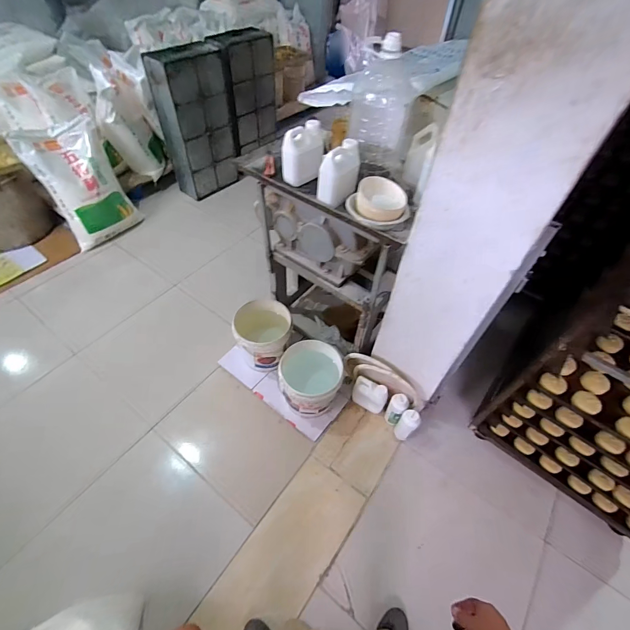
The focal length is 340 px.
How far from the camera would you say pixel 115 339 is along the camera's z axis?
71.32 inches

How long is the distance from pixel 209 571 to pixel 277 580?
0.24 m

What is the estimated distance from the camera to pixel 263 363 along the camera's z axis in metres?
1.57

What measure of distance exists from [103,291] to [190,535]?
152.2 cm

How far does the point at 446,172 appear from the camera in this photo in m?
0.76

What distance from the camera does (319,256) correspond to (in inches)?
52.25

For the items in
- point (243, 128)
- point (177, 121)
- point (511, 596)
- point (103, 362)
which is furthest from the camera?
point (243, 128)

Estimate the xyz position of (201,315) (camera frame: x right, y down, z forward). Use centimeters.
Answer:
(-63.5, 0.4, 186.7)

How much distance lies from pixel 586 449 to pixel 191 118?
257.5cm

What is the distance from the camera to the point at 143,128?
226.4 cm

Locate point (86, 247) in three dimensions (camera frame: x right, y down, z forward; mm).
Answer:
(-1423, -422, 2090)

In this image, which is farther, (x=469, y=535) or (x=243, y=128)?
(x=243, y=128)

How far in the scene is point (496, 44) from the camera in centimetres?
57.4

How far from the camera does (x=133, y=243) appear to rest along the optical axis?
220.3cm

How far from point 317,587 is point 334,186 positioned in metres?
1.32

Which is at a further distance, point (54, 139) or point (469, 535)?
point (54, 139)

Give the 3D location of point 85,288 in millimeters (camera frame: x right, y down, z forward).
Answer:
(-1400, -164, 2044)

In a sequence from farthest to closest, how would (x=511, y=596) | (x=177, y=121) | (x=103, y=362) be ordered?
(x=177, y=121) > (x=103, y=362) > (x=511, y=596)

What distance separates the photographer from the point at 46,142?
1.93 metres

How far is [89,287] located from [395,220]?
1942 mm

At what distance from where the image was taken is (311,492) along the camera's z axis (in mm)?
1303

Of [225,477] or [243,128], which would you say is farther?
[243,128]

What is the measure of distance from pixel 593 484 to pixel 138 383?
2.03 meters
